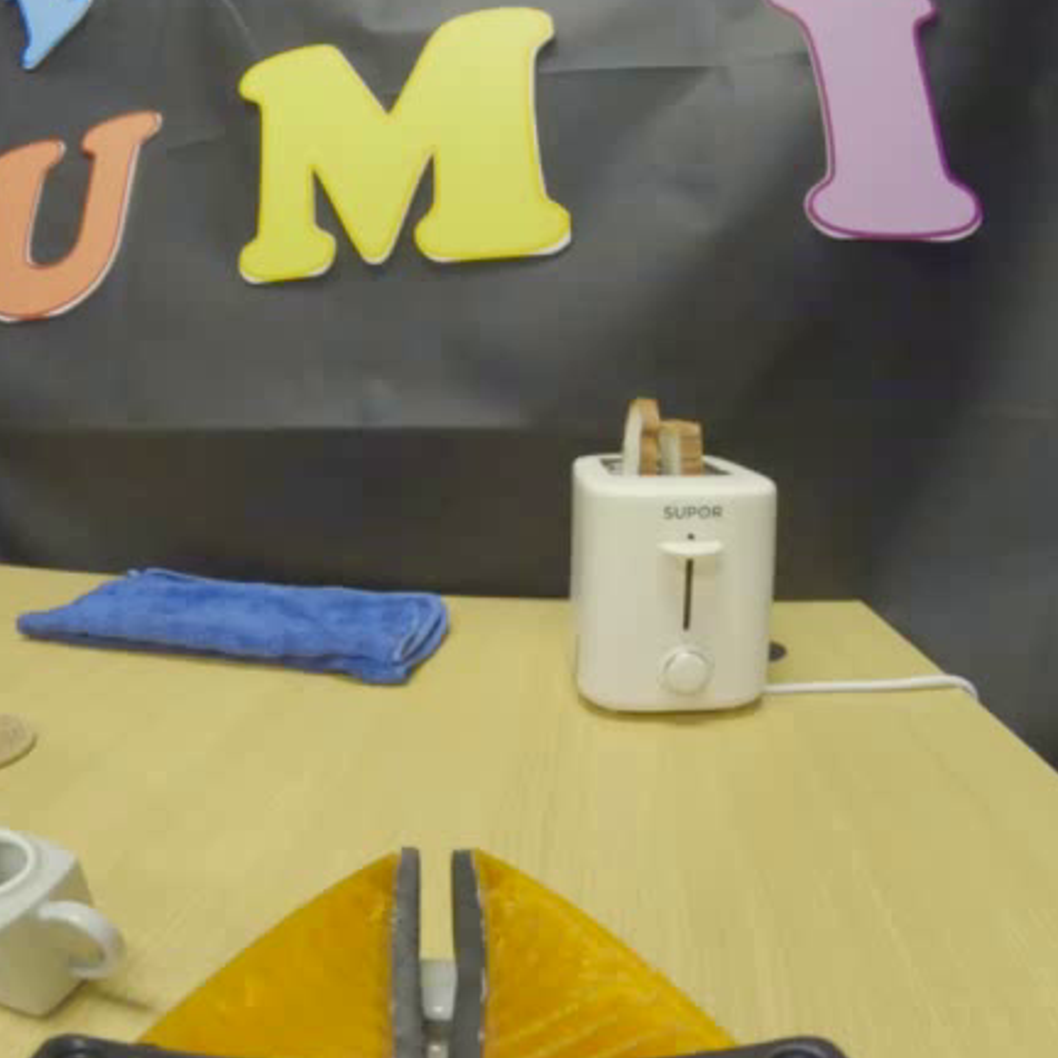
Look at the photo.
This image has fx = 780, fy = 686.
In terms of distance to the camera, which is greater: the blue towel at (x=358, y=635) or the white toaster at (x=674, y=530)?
That would be the blue towel.
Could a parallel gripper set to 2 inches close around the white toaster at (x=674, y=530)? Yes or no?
no
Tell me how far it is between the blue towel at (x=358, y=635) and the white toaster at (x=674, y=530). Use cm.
Around 24.8 centimeters.
